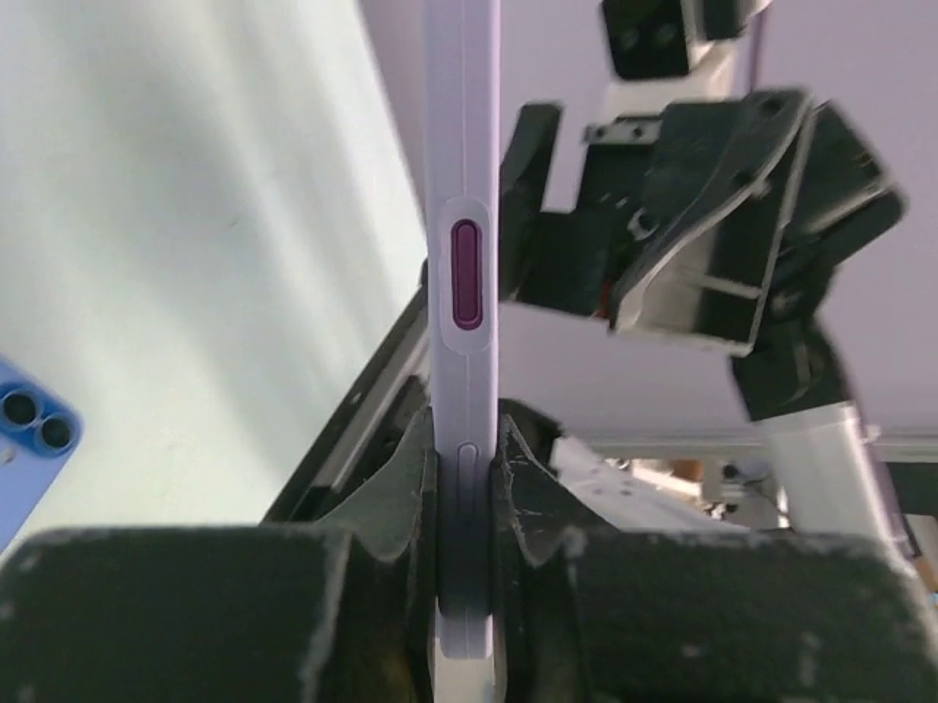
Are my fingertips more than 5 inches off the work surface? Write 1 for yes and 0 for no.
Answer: 1
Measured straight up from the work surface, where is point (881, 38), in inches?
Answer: 17.3 inches
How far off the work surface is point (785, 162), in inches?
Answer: 11.8 inches
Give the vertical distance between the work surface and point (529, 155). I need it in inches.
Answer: 7.7 inches
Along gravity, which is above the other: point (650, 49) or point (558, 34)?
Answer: Point (650, 49)
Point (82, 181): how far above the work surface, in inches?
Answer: 0.0 inches
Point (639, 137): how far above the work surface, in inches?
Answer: 9.6 inches
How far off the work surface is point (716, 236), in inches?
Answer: 10.7 inches
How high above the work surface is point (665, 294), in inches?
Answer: 10.0 inches
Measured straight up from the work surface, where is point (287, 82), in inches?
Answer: 0.0 inches
